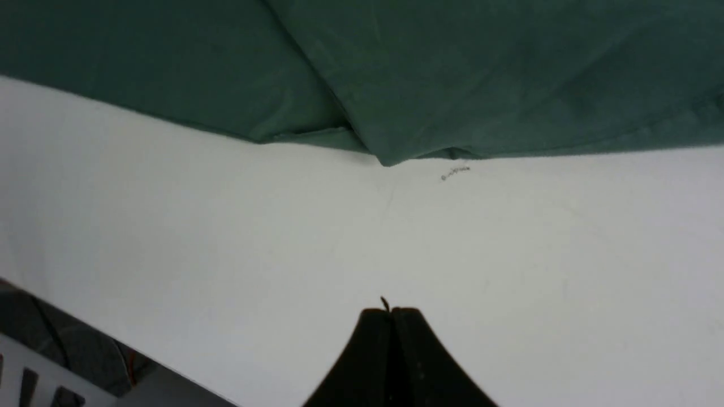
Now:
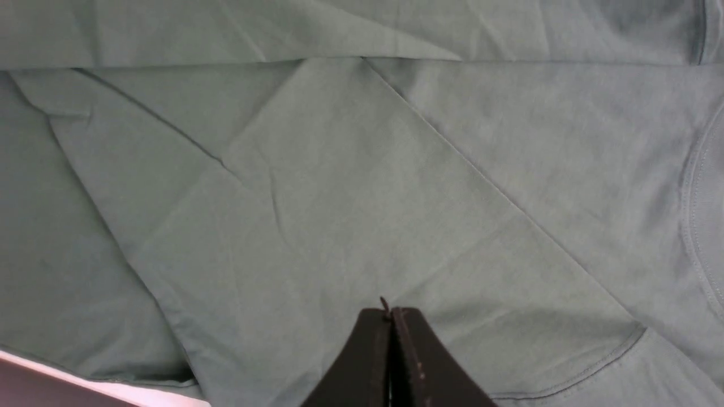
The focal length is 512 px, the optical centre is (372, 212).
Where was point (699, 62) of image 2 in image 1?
out of view
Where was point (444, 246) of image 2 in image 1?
[586, 287]
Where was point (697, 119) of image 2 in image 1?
out of view
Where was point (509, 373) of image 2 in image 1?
out of view
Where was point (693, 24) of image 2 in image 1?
out of view
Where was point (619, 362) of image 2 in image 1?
out of view
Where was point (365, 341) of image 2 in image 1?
on the gripper
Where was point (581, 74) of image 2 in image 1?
out of view
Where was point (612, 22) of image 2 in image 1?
out of view
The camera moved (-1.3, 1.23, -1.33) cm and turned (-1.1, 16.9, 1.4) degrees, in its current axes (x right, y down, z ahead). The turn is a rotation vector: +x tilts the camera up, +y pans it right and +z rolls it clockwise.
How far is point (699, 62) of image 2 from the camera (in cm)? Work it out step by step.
Match in image 1: out of view, so can't triangulate
Depth by eye: about 30.6 cm
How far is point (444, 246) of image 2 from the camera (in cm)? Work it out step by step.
Match in image 1: (586, 287)
Lens distortion: small
With the camera's turn undone = (586, 287) rotated by (1.1, -16.9, -1.4) degrees = (425, 269)
Shift in y = 269 - 246 = 23 px
Pixels from centre = 269 - 212 = 57 px
Depth = (focal length * move down - pixels from centre * move ahead) / shift = (512 * 1.23 - 57 * (-1.33)) / 23 = (629.76 - (-75.81)) / 23 = 705.57 / 23 = 30.7 cm
